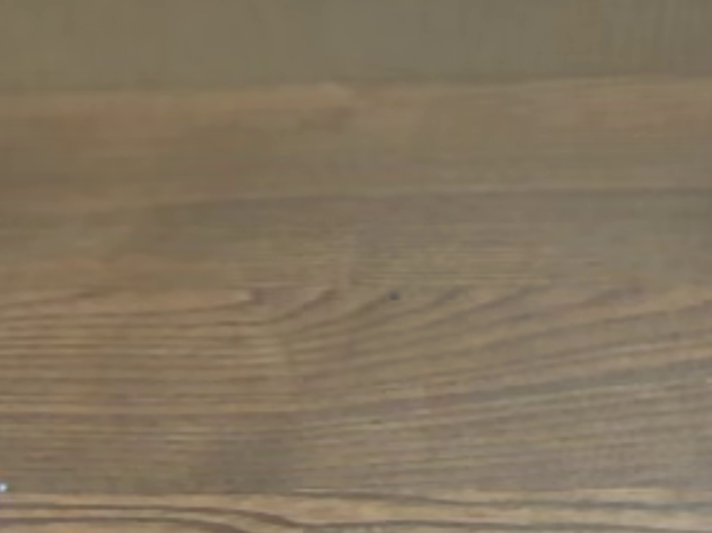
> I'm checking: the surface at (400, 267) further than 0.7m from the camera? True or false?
false
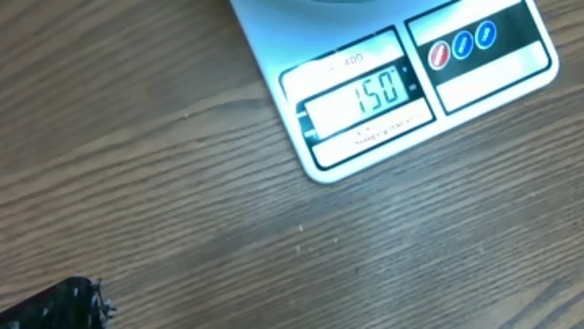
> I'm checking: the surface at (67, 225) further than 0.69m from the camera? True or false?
false
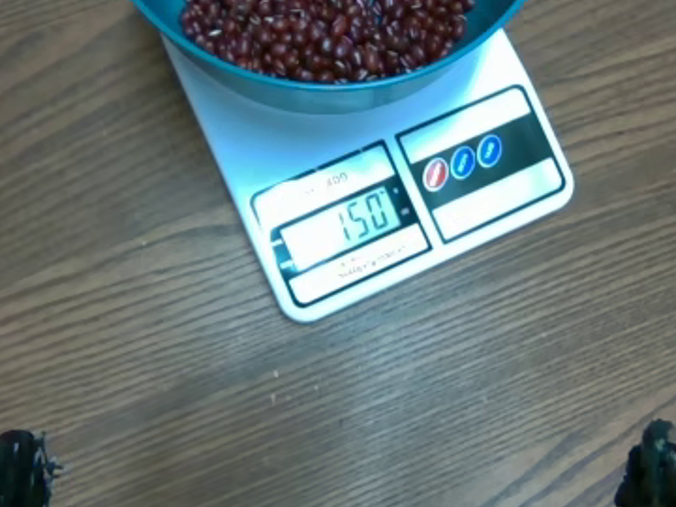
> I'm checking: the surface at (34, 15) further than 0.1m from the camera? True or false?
true
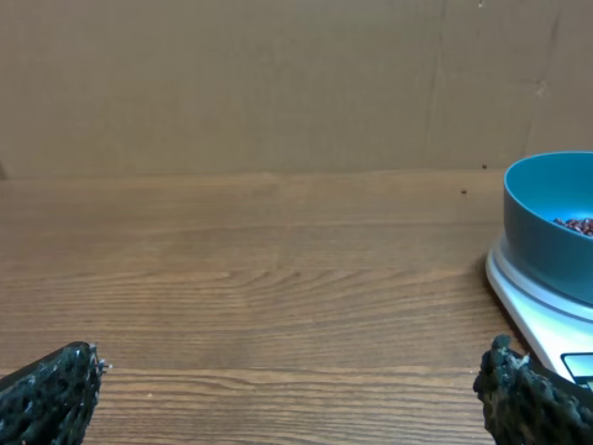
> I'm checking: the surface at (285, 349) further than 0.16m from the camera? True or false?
true
